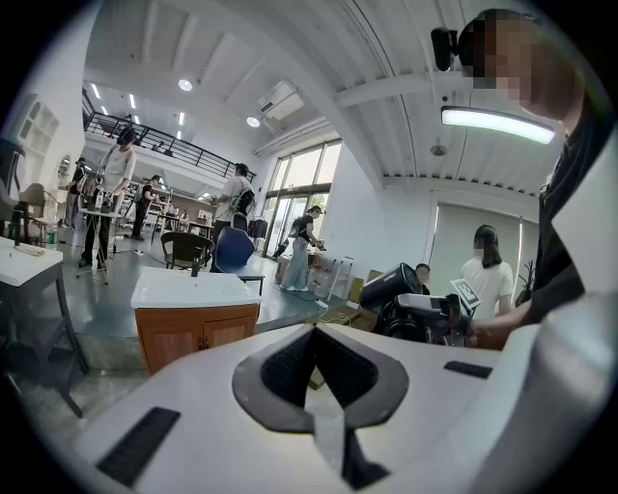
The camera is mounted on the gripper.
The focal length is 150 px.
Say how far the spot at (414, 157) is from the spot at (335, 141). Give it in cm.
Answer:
313.8 cm
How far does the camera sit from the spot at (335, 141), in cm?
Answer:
404.0 cm
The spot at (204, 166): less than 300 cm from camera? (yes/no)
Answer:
no
